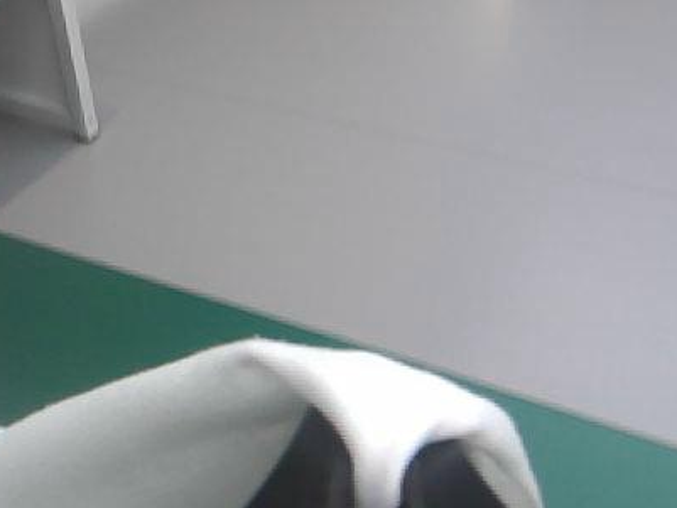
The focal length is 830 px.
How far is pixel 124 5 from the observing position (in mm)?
3308

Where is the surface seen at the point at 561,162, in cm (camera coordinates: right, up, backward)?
(65.6, 26.9, -243.5)

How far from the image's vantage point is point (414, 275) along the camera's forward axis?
2.04 m

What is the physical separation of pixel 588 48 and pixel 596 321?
4.854 feet

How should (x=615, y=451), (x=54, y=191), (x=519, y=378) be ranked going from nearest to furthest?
(x=615, y=451) → (x=519, y=378) → (x=54, y=191)

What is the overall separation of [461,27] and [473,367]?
1.76 m

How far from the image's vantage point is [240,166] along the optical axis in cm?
243.6

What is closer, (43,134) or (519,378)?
(519,378)

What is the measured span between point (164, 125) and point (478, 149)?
3.212 feet

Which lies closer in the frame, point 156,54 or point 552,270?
point 552,270

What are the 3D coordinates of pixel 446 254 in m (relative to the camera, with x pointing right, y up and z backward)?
(0.274, 0.000, -2.102)

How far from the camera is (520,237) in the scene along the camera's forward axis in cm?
215.6

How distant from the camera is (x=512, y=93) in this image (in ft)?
9.06

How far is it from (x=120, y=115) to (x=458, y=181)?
1110 millimetres

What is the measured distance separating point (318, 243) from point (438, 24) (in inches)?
55.70

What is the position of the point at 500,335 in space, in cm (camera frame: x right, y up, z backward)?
(36.5, -18.2, -187.6)

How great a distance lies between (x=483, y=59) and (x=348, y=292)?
1343 millimetres

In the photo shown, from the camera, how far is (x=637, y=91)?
2.77m

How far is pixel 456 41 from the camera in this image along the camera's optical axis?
10.061ft

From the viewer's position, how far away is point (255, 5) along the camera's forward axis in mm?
3313

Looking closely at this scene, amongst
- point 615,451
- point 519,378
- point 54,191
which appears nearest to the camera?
point 615,451

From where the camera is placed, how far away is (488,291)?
6.540 ft

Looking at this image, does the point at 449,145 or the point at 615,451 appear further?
the point at 449,145
